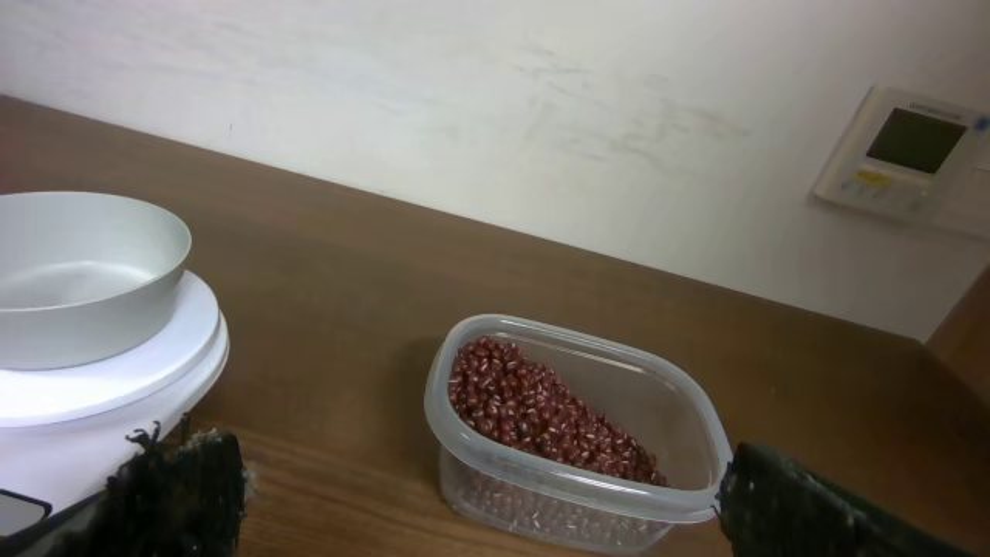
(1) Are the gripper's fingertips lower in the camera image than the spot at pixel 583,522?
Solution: No
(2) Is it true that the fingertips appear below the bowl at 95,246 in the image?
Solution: Yes
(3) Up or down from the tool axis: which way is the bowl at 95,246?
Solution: Down
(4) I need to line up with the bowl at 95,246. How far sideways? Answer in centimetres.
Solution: Left: 24.6 cm
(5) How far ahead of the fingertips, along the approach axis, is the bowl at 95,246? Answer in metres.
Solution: 0.213 m
